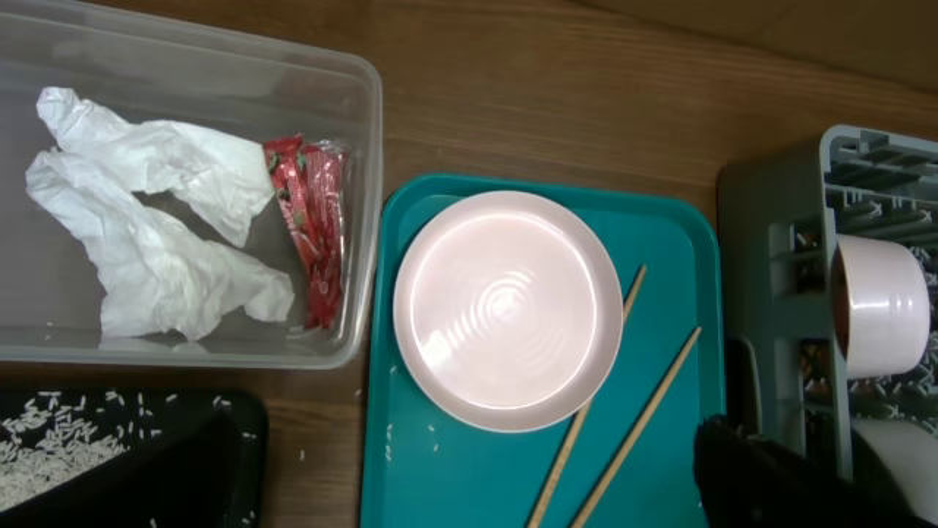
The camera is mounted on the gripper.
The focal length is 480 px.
Input: How far does the teal tray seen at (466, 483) sit from the gripper fingertips?
(a) 7 cm (b) 3 cm (c) 30 cm (d) 14 cm
Output: c
